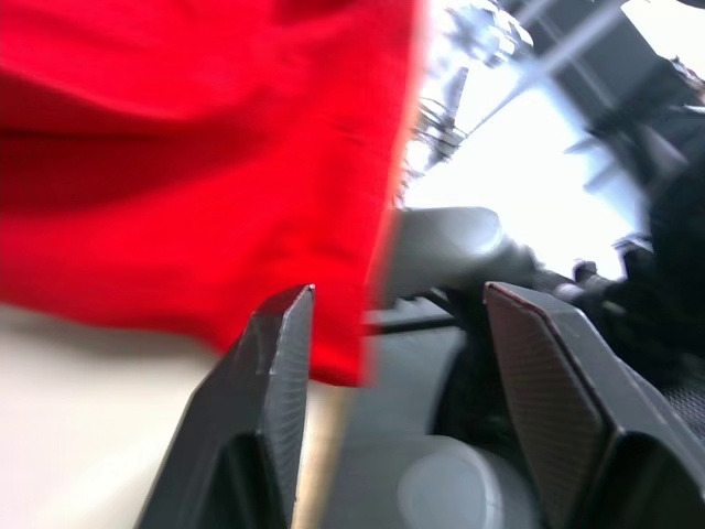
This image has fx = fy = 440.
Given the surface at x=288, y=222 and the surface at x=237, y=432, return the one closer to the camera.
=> the surface at x=237, y=432
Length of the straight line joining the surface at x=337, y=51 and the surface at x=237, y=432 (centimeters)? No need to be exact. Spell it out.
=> seventeen centimetres
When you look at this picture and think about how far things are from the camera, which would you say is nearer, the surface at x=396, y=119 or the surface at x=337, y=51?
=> the surface at x=396, y=119
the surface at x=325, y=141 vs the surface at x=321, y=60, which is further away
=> the surface at x=321, y=60
